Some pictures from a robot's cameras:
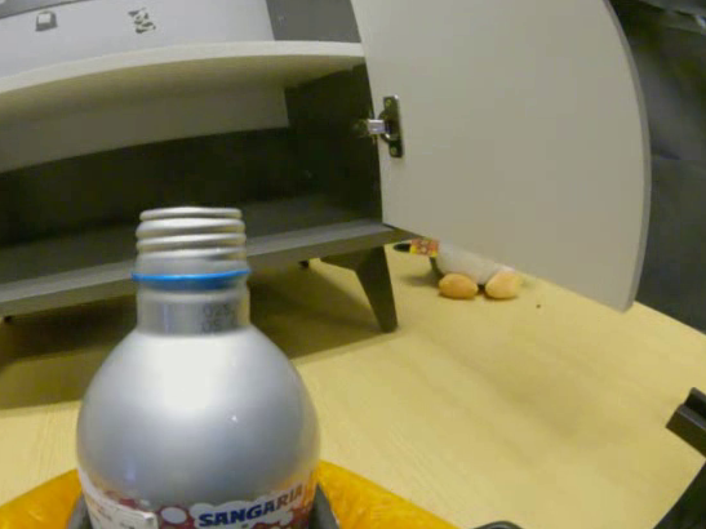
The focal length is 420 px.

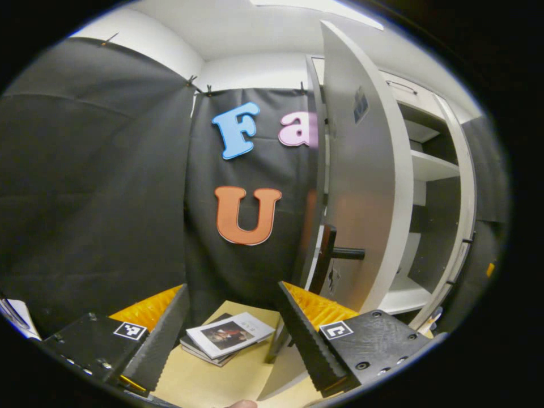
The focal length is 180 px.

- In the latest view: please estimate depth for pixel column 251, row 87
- around 896 millimetres
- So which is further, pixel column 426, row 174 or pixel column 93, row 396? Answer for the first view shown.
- pixel column 426, row 174
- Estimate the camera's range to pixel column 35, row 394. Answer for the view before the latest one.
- around 278 millimetres
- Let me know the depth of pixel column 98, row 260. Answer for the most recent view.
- around 394 millimetres
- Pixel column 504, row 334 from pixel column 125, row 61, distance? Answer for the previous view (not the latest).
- around 446 millimetres
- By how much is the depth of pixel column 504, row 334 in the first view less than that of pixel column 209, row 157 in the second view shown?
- 459 millimetres
